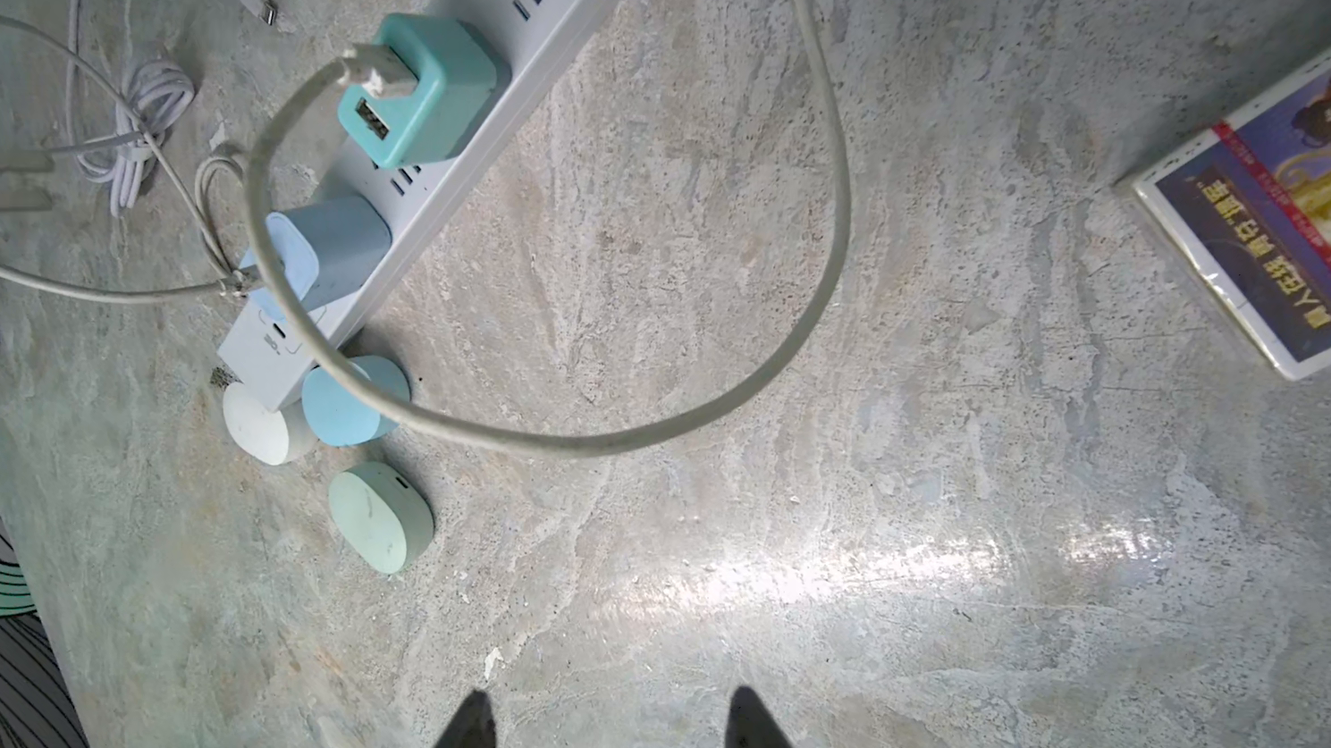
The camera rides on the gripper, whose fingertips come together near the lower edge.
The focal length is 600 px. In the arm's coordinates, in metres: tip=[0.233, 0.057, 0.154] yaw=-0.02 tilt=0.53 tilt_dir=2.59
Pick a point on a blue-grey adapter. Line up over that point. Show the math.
Blue-grey adapter: pixel (328, 248)
Going straight down, the gripper lands at: (785, 443)
Gap right in the image: about -0.176 m
Gap up in the image: about 0.066 m
Image right, in the arm's axes = (cos(yaw), sin(yaw)) = (cos(-0.02), sin(-0.02)) = (1.000, -0.020)
Image up, in the arm's axes = (-sin(yaw), cos(yaw)) = (0.020, 1.000)
Move = gap right * image right + gap up * image up = -0.176 * (1.000, -0.020) + 0.066 * (0.020, 1.000) = (-0.175, 0.070) m
New position = tip + move = (0.233, 0.057) + (-0.175, 0.070) = (0.058, 0.127) m
Distance to move = sqrt((-0.175)^2 + 0.070^2) = 0.188 m
Lined up before moving (within 0.02 m)? 0.188 >= 0.02, so no
